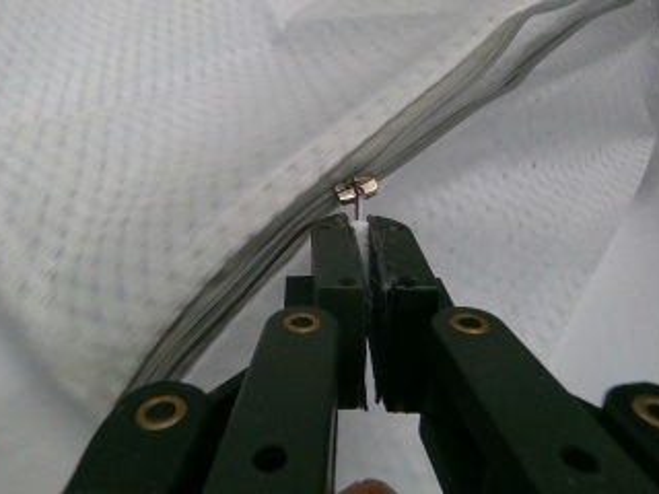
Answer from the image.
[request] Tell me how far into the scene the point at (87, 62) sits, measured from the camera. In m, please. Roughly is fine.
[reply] 0.18 metres, roughly.
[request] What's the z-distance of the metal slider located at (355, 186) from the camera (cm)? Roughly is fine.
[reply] That's 11 centimetres.
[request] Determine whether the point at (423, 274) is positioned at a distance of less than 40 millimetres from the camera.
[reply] No
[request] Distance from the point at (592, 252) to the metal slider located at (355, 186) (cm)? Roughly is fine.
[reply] I'd say 14 centimetres.
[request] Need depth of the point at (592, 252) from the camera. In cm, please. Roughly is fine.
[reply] Roughly 19 centimetres from the viewpoint.
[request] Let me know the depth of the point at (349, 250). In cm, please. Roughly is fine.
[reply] Looks like 9 centimetres.
